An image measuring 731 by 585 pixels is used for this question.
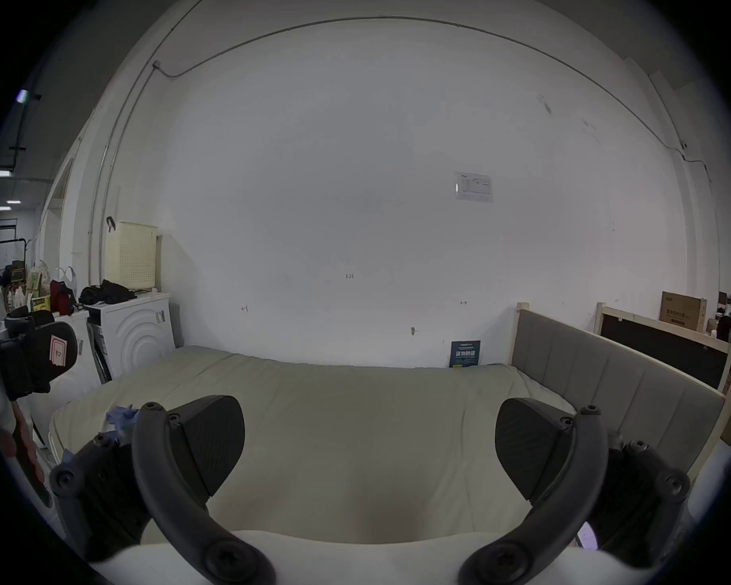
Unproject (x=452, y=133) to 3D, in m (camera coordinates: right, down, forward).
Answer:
(0.495, -0.912, 1.030)

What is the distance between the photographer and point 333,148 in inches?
42.96

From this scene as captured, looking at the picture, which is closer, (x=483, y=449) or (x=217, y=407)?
(x=217, y=407)

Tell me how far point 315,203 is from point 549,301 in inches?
58.75

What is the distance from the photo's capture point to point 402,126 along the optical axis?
1.047 meters

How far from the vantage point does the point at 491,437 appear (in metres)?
0.535

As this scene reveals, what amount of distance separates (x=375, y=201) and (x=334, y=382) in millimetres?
908

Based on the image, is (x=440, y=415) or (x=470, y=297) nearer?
(x=440, y=415)

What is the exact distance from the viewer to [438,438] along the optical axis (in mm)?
574

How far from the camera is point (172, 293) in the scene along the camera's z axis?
1.280 metres

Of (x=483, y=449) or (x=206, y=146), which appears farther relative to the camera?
(x=206, y=146)

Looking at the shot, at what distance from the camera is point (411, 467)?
0.472 meters

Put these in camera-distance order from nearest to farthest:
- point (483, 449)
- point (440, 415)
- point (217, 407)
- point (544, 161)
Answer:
point (217, 407)
point (483, 449)
point (440, 415)
point (544, 161)

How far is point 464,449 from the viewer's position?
1.679 feet

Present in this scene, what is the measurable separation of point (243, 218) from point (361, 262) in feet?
2.496

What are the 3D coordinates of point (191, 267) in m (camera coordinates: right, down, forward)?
(-1.185, -0.168, 1.242)

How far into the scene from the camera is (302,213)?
114.6 centimetres

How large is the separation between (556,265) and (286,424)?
1605 millimetres

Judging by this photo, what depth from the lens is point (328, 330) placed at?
1201mm

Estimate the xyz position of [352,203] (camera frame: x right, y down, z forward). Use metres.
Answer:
(-0.068, -0.466, 1.121)

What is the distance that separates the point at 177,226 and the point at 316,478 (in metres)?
1.738

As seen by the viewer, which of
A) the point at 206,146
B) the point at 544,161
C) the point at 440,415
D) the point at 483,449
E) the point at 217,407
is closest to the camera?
the point at 217,407

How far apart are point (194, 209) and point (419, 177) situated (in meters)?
1.462
